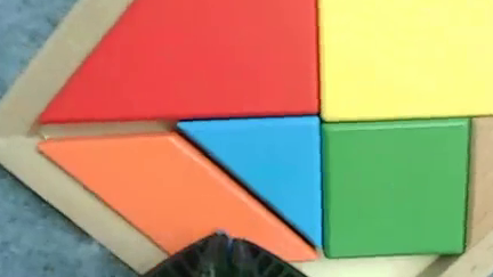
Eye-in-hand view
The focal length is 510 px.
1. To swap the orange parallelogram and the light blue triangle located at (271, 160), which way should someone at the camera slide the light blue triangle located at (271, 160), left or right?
Left.
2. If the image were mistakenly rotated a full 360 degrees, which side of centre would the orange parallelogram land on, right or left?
Left.
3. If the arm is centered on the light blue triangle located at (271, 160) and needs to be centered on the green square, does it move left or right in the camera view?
Right.
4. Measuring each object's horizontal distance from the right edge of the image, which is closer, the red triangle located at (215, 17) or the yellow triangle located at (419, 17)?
The yellow triangle.
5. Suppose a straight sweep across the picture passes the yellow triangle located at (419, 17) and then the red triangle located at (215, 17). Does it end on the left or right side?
Left.
